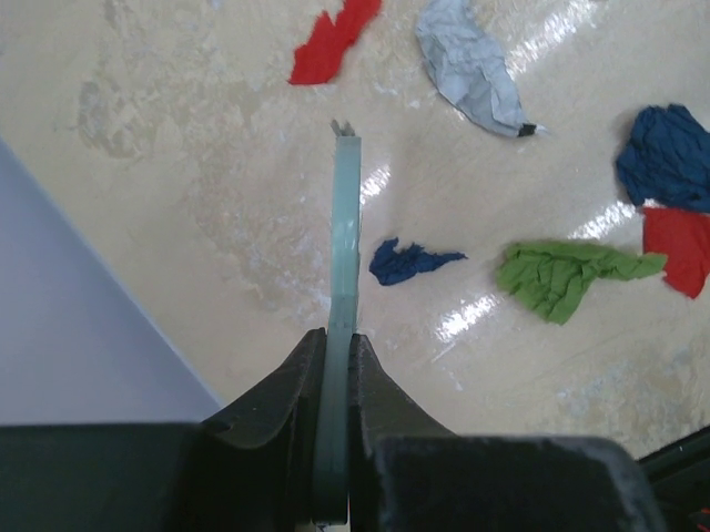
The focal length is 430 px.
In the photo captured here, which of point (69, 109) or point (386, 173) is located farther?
point (69, 109)

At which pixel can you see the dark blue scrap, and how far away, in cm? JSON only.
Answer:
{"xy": [409, 261], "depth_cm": 33.3}

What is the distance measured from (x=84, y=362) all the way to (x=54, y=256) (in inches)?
4.64

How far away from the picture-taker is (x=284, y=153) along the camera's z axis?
0.352 m

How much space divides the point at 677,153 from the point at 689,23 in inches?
3.25

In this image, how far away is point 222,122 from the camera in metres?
0.358

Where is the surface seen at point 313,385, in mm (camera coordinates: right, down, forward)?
(-12, 28, 105)

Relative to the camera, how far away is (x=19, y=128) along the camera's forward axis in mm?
406

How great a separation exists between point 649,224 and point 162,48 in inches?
15.85

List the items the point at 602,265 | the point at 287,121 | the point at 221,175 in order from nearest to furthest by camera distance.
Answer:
the point at 602,265 < the point at 287,121 < the point at 221,175

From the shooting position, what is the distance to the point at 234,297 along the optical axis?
1.288ft

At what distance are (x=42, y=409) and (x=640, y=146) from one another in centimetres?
47.7

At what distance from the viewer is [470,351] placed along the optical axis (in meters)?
0.353

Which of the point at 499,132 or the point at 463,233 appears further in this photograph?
the point at 463,233

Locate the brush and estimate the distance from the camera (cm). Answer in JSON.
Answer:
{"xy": [345, 245], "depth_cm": 15.7}

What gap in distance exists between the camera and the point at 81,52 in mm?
374

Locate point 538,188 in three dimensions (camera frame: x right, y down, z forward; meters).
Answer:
(0.129, -0.059, 0.315)

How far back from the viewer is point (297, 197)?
35.8cm

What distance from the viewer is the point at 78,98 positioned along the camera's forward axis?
0.384 metres
